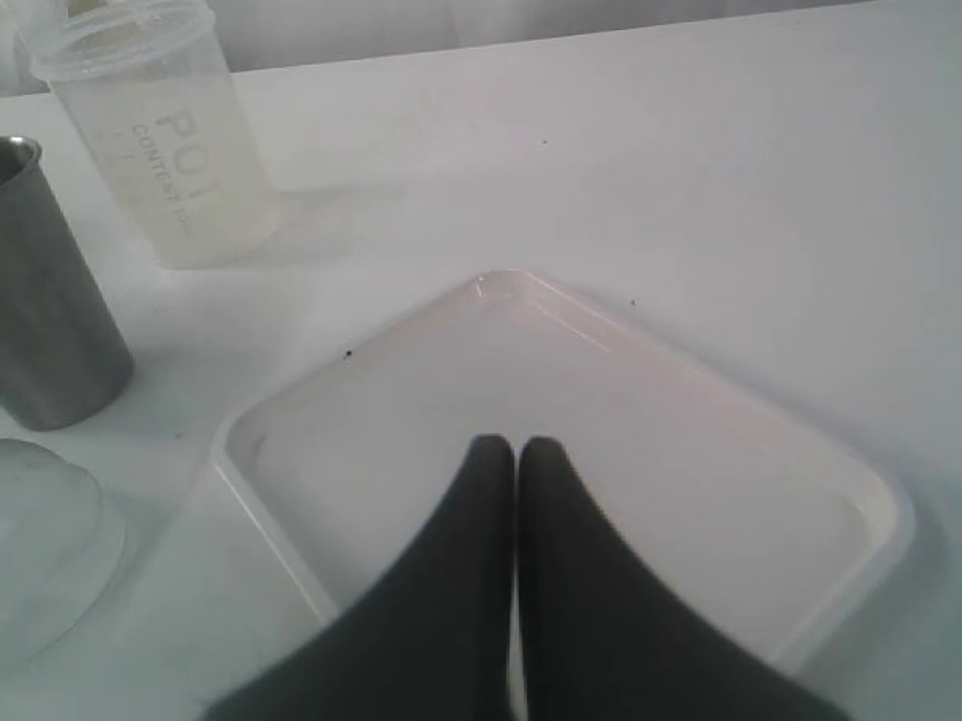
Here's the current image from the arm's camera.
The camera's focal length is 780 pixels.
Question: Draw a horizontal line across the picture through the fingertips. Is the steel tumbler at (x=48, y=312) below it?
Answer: No.

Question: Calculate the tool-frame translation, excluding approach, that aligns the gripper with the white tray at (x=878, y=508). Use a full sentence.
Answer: To line the gripper up with the white tray at (x=878, y=508) in its own frame, it should move 5.2 in right and 3.5 in down.

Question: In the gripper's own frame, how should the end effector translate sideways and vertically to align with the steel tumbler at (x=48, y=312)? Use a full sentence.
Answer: The sideways and vertical offset from the gripper's axis to the steel tumbler at (x=48, y=312) is 8.1 in left and 2.0 in down.

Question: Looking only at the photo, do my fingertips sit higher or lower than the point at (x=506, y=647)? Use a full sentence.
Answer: In the photo, the fingertips appear higher than the point at (x=506, y=647).

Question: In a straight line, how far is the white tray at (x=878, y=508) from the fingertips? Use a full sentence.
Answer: The distance from the fingertips to the white tray at (x=878, y=508) is 8.2 in.

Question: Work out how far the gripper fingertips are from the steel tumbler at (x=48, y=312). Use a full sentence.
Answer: The steel tumbler at (x=48, y=312) lies roughly 12.4 in from the fingertips.

